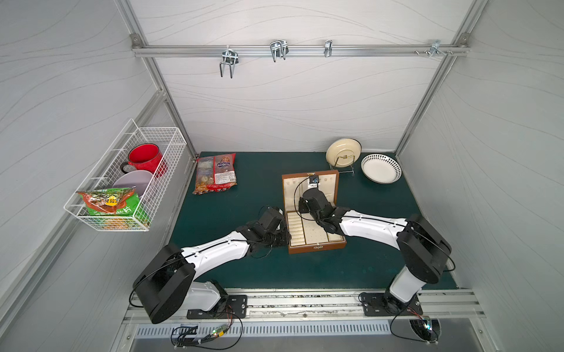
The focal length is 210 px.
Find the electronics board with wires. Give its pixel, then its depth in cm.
(181, 337), 69.5 cm
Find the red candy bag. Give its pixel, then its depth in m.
(217, 173), 1.089 m
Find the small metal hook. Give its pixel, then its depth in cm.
(328, 49), 80.2 cm
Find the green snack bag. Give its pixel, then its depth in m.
(121, 202), 0.544 m
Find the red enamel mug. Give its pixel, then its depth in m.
(148, 157), 0.664 m
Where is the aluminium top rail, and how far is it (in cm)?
(139, 50), 78.1 cm
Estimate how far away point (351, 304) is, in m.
0.765
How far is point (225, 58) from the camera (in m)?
0.798
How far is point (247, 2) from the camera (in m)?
0.730
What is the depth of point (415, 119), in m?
1.072
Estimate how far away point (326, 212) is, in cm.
69.1
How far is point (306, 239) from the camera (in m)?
0.849
